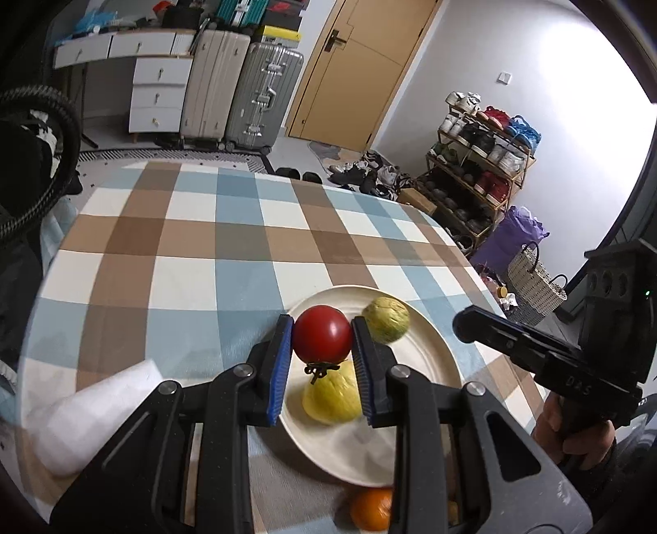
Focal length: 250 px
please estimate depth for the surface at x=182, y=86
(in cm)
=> ~102.5 cm.
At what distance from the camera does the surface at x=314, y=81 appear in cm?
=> ~172.3 cm.
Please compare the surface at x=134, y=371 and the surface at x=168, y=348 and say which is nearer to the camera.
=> The surface at x=134, y=371.
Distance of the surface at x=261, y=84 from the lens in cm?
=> ~119.8 cm.
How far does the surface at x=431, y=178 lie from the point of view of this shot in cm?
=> ~166.0 cm.
